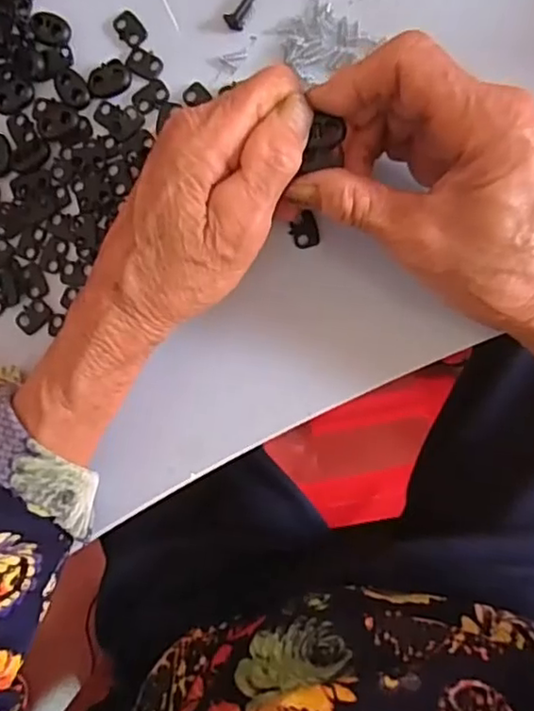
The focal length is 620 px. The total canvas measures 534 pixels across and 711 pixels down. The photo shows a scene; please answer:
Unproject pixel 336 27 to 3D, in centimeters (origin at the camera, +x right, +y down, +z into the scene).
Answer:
(3.3, -15.6, 29.2)

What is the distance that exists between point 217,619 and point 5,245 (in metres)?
0.271

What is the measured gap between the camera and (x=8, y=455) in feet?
0.824

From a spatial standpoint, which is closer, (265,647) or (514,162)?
(514,162)

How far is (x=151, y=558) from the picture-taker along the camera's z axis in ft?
1.407

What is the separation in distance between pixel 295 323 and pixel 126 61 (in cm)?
15.6

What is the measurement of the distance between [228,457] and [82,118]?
18.6 centimetres

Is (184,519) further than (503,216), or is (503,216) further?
(184,519)

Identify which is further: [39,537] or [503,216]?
[39,537]

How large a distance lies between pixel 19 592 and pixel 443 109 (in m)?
0.259

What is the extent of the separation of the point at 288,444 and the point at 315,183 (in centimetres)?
52.3

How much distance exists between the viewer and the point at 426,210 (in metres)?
0.232

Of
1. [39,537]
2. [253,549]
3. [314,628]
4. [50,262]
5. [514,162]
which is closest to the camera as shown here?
[514,162]

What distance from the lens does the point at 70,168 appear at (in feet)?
1.013

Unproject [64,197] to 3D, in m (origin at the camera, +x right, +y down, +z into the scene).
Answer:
(-0.103, -0.080, 0.309)

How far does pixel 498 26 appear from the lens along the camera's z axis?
290 mm

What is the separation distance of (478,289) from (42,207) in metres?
0.213

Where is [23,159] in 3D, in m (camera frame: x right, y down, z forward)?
(-0.123, -0.099, 0.308)

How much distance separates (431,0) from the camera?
0.290m

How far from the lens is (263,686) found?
356mm

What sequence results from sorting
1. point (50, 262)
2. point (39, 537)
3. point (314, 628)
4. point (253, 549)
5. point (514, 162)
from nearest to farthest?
point (514, 162), point (39, 537), point (50, 262), point (314, 628), point (253, 549)

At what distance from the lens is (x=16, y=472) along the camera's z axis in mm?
251

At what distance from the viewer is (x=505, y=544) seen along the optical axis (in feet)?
1.350
